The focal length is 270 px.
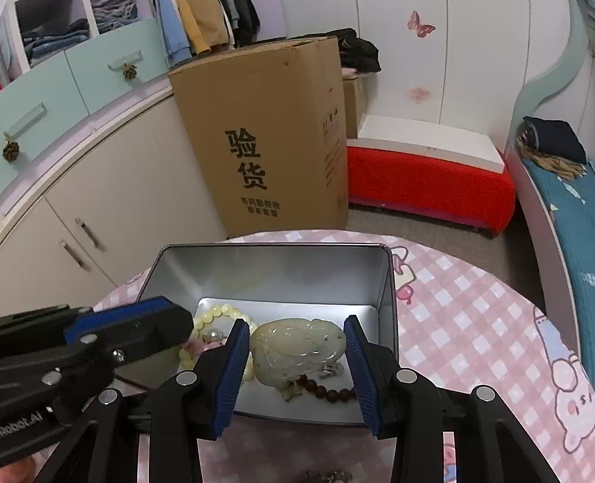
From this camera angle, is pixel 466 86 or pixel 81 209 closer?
pixel 81 209

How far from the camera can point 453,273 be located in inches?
7.87

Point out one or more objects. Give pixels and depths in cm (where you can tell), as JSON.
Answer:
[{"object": "table", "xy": [474, 320], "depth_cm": 16.8}, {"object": "dark red bead string", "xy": [329, 394]}, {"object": "pale jade pendant", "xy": [296, 351], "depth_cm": 10.9}, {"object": "open silver tin", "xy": [272, 272], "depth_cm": 17.4}, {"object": "pale bead bracelet", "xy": [215, 312]}]

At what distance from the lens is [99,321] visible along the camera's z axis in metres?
0.092

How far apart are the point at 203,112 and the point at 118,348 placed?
0.808m

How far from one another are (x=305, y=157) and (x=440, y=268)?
60.8 centimetres

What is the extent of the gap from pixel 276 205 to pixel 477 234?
3.192 ft

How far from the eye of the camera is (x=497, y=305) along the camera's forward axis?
17.1 centimetres

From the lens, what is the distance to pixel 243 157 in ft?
2.666

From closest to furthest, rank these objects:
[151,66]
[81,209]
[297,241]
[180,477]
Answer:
[180,477] → [297,241] → [81,209] → [151,66]

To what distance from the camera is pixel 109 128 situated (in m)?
0.561

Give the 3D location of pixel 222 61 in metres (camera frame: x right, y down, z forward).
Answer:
(-0.189, -0.472, 0.573)

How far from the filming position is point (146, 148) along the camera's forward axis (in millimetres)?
693

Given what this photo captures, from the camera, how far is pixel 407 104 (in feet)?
3.733

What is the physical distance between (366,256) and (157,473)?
14.0 centimetres

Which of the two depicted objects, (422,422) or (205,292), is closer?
(422,422)

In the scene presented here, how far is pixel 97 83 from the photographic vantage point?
535 millimetres

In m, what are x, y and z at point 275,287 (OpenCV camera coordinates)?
(-0.015, 0.032, 0.187)
